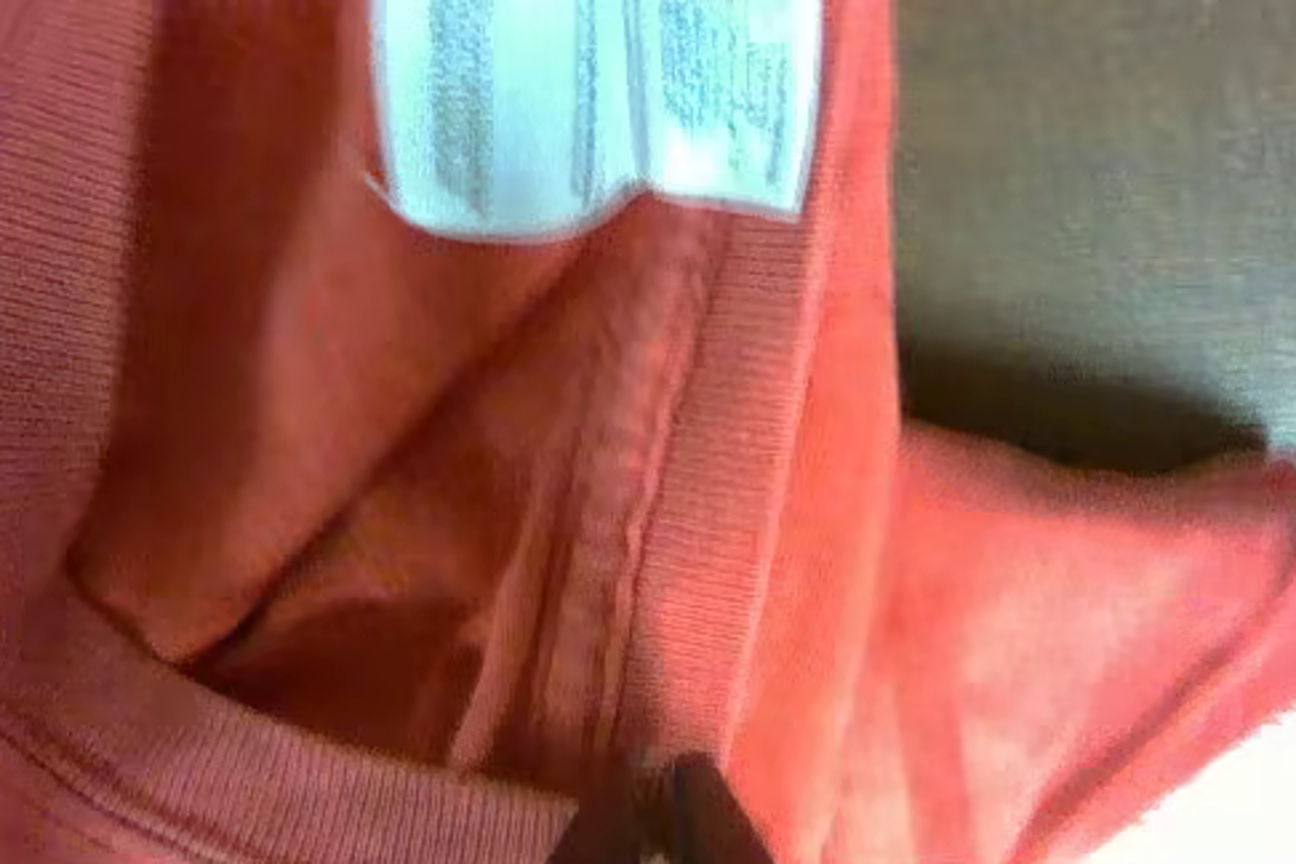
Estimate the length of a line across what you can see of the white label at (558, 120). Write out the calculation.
Real size ≈ 5.9 cm
Endpoints: (382, 120), (814, 120)
Apparent size = 814 − 382 = 432 px
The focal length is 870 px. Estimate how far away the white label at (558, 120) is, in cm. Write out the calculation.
Depth = focal length × real size ÷ apparent size = 870 × 5.9 ÷ 432 = 11.9 cm
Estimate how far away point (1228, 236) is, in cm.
12.6
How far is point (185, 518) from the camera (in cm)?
13.0
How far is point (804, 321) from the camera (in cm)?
11.6
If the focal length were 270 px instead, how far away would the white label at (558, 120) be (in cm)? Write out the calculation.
Depth = focal length × real size ÷ apparent size = 270 × 5.9 ÷ 432 = 3.7 cm
